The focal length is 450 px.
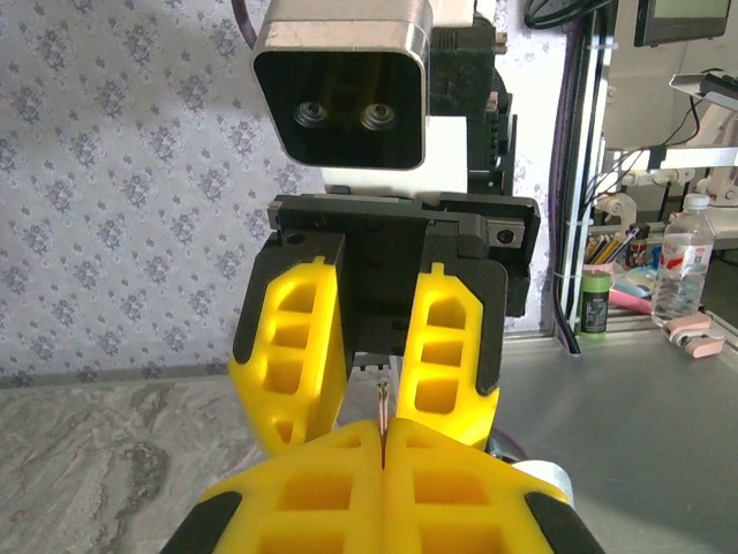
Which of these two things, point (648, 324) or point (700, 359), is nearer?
point (700, 359)

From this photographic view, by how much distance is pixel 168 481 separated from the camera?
53.5cm

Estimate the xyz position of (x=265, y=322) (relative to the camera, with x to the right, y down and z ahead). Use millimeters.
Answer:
(-31, 13, 129)

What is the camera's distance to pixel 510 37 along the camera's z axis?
610 mm

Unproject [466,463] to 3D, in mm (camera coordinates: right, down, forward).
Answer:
(15, 30, 72)

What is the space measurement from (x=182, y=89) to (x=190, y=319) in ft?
1.200

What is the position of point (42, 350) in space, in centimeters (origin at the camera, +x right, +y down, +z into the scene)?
(-58.4, 12.7, 78.5)

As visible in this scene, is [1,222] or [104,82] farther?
[1,222]

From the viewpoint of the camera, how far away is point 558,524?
0.057 meters

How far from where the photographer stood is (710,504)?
0.467 metres

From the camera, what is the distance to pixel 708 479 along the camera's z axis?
495mm

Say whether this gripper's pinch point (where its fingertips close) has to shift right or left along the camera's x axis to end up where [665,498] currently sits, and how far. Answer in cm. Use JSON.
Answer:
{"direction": "right", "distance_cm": 31.0}

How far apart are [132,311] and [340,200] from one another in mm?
726

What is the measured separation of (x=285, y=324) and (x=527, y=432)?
0.533 metres

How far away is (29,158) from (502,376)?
77.2 centimetres

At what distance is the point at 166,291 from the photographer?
2.459ft

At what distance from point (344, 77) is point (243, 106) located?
0.596 meters

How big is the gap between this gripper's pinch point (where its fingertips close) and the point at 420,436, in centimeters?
1.4

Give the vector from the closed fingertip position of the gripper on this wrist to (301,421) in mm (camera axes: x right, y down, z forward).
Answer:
(-20, 2, 22)

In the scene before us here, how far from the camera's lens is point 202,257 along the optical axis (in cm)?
72.8

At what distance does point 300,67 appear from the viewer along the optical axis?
0.106 m

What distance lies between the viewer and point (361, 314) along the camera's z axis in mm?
176

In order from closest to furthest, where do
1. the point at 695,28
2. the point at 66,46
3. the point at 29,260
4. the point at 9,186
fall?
1. the point at 695,28
2. the point at 66,46
3. the point at 9,186
4. the point at 29,260

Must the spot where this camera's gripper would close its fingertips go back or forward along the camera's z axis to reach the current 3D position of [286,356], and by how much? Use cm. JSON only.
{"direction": "forward", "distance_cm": 3.1}

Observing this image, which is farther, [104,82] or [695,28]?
[104,82]

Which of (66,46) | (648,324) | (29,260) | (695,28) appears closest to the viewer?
(695,28)

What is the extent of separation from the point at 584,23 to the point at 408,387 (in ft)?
2.097
